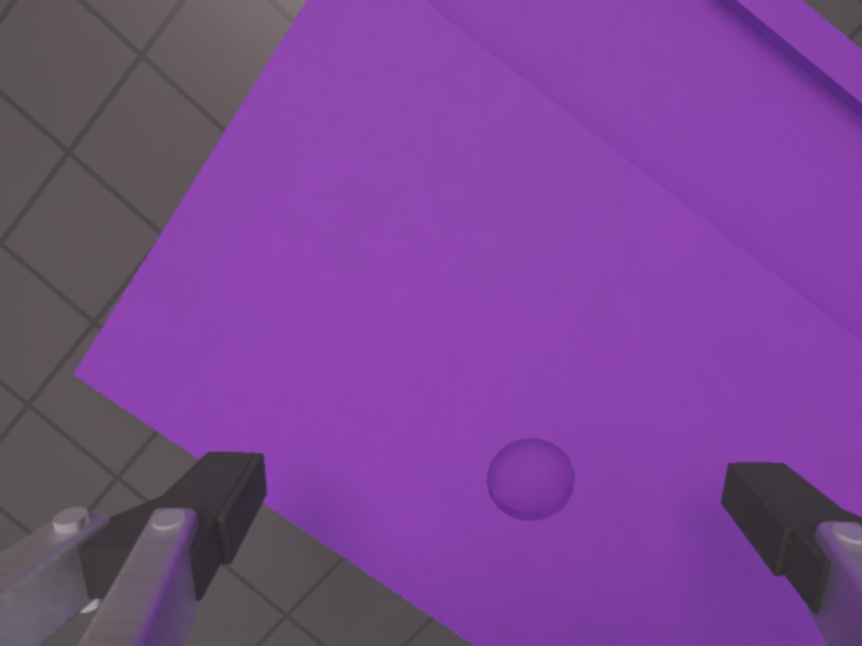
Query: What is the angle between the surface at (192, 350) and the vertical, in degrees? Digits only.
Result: 90
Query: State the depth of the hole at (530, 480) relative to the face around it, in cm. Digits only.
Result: 0.5
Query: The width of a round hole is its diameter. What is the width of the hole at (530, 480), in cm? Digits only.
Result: 2.3
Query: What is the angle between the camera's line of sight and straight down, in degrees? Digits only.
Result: 10
